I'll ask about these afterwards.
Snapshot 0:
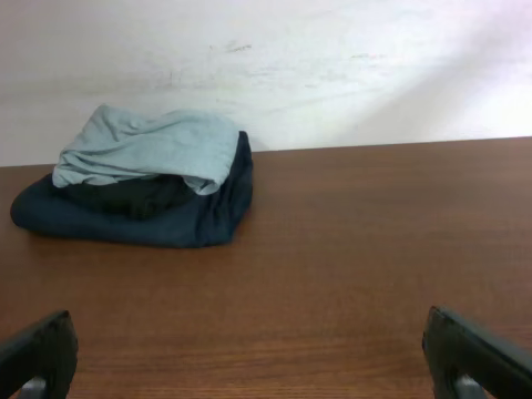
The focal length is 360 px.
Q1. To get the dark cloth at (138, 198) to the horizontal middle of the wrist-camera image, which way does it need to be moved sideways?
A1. right

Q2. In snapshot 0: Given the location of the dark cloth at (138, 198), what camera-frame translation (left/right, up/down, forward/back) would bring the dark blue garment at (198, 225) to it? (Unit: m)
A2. 0.069 to the left, 0.029 up, 0.010 forward

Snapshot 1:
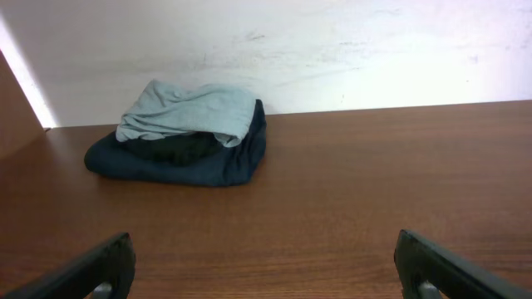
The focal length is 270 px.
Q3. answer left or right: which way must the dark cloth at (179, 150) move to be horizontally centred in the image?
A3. right

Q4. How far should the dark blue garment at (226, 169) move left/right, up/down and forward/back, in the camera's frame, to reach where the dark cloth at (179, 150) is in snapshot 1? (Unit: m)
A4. 0.072 to the left, 0.028 up, 0.010 forward

